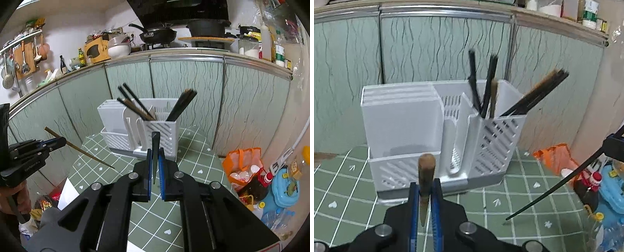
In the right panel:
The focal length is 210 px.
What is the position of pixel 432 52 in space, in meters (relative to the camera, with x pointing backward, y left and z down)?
(-0.695, 0.115, -0.254)

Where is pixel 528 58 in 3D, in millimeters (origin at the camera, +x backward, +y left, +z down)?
(-732, -226, -242)

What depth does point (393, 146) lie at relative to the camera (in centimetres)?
29.5

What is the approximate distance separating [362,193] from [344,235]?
0.094 m

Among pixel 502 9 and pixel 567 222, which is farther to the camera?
pixel 502 9

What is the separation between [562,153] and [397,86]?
78.7 cm

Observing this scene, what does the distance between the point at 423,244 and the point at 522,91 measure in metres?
0.662

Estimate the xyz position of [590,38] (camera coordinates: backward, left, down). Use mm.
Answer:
(-711, -509, -349)

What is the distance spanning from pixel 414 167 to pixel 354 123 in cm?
64.3

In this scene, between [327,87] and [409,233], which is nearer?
[409,233]

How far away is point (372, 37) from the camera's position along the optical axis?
2.063 ft

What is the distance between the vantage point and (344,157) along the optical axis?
1.300 feet

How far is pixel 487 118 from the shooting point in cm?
29.8

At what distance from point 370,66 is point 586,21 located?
2.934 feet

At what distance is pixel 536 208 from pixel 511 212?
2.13 inches

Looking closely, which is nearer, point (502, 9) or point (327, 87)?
point (502, 9)

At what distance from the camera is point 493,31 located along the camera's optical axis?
2.225 feet

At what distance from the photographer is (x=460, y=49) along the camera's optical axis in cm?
70.1

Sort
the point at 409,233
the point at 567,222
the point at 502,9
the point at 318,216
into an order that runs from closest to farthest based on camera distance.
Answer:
the point at 409,233 < the point at 318,216 < the point at 567,222 < the point at 502,9

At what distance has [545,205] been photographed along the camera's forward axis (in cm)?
38.2

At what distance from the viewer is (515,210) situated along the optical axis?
0.367m

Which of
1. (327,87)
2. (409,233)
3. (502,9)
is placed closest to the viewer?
(409,233)

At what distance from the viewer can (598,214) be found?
63.5cm
